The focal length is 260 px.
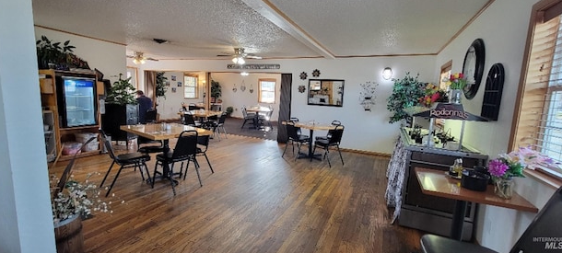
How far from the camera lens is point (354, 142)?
6.42m

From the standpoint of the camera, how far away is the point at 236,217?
9.34 ft

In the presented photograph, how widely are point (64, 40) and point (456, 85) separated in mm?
6274

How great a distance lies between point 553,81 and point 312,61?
526 cm

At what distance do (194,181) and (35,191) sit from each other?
2603mm

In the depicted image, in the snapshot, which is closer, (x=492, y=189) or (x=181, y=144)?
(x=492, y=189)

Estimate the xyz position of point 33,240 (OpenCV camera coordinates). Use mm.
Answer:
(-1290, 596, 1352)

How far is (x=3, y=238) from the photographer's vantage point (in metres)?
1.36

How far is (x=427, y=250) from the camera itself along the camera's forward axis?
148cm

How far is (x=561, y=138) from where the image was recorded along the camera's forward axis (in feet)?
4.92

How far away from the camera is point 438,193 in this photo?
178cm

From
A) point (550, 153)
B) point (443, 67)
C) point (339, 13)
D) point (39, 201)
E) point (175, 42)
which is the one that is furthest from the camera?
point (175, 42)

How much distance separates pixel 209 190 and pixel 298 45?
3280 millimetres

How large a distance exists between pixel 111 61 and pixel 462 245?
6631mm

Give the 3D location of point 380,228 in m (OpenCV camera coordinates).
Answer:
(1.07, 1.10, 2.75)

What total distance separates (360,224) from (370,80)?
4.08 m

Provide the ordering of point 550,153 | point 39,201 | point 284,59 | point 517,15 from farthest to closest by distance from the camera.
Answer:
point 284,59 > point 517,15 > point 550,153 > point 39,201

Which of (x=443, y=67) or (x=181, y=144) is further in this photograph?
(x=443, y=67)

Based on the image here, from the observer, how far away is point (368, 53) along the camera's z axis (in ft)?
18.9

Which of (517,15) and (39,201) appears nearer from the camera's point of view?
(39,201)

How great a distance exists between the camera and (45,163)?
1.38 m

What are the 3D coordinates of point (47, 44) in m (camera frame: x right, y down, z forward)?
(-3.99, -1.40, 4.43)

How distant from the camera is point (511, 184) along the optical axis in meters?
1.71
